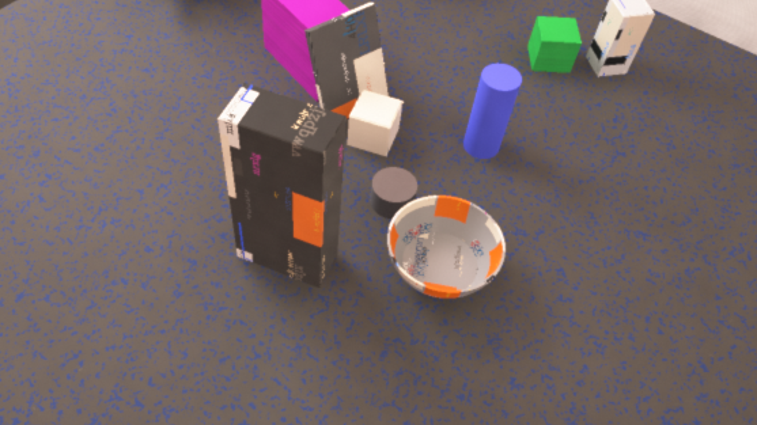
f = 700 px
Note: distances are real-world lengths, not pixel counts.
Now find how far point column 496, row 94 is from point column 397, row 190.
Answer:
about 0.106 m
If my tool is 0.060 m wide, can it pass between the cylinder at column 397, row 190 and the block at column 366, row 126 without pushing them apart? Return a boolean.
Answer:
false
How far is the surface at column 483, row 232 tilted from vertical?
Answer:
about 24 deg
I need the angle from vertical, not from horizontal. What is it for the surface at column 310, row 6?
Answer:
about 90 deg
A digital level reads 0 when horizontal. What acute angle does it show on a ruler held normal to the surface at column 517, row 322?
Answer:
about 90 deg
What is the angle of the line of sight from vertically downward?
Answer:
about 37 deg
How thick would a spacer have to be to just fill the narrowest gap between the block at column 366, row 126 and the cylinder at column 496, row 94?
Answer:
about 0.057 m
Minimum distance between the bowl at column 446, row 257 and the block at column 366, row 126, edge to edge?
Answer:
about 0.074 m
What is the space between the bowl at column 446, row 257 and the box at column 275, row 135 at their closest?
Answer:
about 0.035 m
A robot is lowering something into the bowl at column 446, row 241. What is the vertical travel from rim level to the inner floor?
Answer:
about 0.028 m
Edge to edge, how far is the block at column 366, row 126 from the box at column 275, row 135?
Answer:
about 0.106 m
